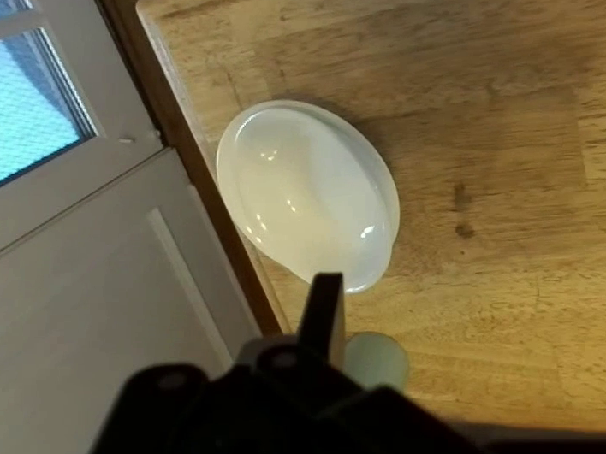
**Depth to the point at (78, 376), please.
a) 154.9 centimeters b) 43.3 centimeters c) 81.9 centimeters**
a) 154.9 centimeters

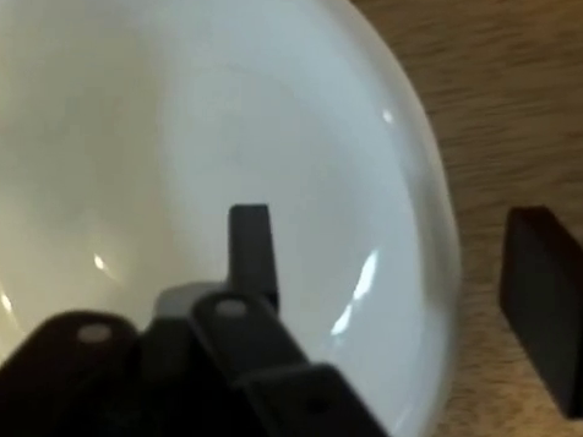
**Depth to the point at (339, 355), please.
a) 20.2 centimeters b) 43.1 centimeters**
a) 20.2 centimeters

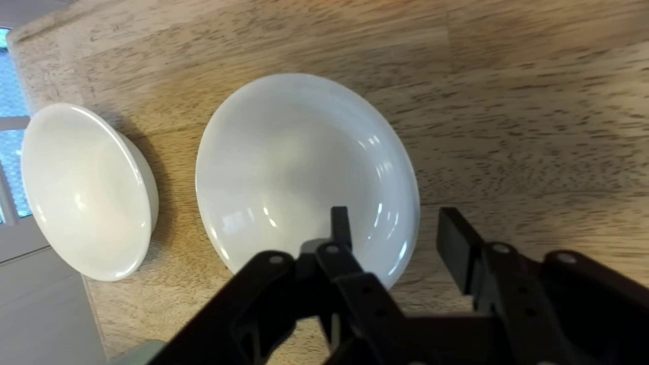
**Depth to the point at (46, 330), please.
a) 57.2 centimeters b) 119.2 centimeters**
b) 119.2 centimeters

